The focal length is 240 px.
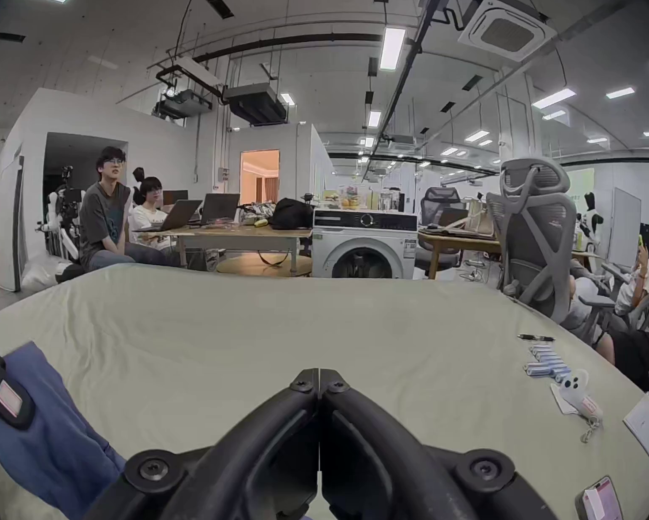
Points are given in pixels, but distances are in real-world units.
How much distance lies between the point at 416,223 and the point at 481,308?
66.6 cm

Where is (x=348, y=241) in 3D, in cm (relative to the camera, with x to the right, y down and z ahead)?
(13.2, -10.2, 129.9)

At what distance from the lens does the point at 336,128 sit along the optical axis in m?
7.745

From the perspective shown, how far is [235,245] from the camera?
1285 millimetres

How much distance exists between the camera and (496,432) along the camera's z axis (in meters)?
0.229

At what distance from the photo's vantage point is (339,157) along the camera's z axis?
784.9cm

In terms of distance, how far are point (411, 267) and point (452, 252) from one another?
1092 millimetres

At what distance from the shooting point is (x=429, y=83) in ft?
18.802

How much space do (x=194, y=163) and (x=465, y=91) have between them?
28.177 ft

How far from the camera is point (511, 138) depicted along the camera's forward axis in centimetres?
444.8

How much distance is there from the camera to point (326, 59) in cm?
514.3

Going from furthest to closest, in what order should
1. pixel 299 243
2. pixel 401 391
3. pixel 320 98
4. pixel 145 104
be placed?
pixel 320 98, pixel 145 104, pixel 299 243, pixel 401 391

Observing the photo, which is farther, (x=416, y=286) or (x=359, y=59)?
(x=359, y=59)

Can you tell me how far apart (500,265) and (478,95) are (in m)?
6.276

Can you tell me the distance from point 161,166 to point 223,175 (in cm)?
173.6

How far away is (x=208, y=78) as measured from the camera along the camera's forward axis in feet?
10.951

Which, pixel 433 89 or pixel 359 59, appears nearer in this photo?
pixel 359 59

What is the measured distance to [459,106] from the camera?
6636 mm

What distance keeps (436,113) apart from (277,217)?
913.5 centimetres

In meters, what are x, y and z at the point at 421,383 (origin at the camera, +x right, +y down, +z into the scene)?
(0.172, 0.216, 0.366)

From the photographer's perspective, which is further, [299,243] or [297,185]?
[297,185]

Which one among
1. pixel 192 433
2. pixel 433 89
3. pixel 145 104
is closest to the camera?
pixel 192 433

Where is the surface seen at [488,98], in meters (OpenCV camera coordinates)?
(4.755, -4.672, 4.849)
